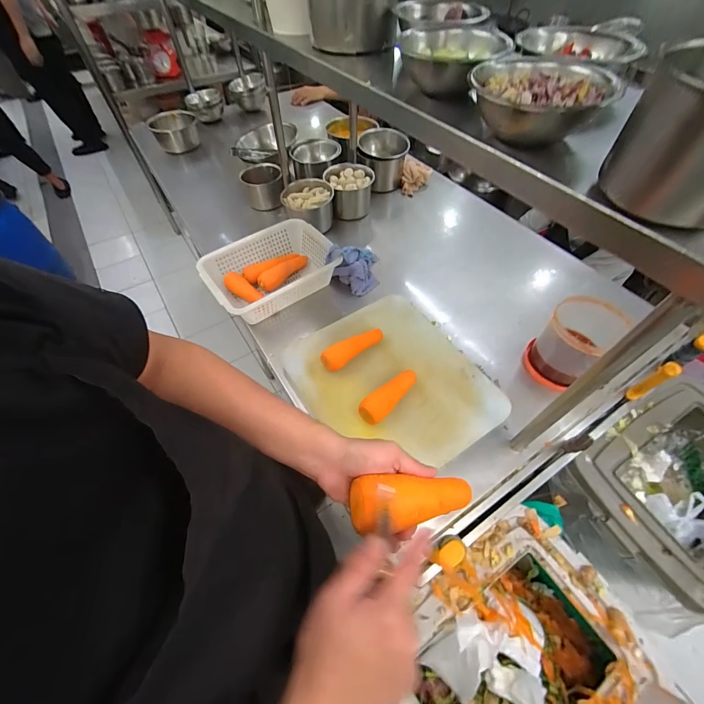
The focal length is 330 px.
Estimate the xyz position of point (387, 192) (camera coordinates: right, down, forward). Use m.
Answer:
(0.127, -0.564, 1.179)

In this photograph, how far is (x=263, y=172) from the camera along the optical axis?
1108 millimetres

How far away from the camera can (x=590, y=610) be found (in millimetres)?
622

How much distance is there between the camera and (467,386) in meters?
0.685

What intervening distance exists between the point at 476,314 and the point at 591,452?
1.378 feet

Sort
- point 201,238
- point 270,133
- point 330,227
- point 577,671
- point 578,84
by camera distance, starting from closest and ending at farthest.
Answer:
point 578,84, point 577,671, point 330,227, point 270,133, point 201,238

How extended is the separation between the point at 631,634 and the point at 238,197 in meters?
1.720

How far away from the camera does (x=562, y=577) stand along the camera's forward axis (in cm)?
66.1

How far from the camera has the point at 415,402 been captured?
69.4 cm

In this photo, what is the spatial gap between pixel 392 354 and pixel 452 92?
1.493 feet

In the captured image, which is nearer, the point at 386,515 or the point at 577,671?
the point at 386,515

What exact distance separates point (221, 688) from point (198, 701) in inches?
1.07

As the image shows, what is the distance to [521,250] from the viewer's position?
3.563 ft

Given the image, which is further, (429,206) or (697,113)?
(429,206)

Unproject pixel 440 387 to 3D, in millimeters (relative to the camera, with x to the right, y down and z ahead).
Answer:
(185, 74, 698)

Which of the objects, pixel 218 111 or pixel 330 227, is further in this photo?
pixel 218 111

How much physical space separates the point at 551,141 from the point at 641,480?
888 millimetres

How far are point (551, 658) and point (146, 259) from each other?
2758 millimetres

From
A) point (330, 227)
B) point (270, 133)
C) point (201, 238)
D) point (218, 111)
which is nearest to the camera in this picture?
point (330, 227)

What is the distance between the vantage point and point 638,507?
0.721m

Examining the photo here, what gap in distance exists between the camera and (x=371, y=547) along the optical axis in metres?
0.287

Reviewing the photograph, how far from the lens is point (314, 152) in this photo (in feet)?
3.830

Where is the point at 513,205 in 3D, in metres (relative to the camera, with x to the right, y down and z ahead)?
(0.749, -0.678, 1.543)
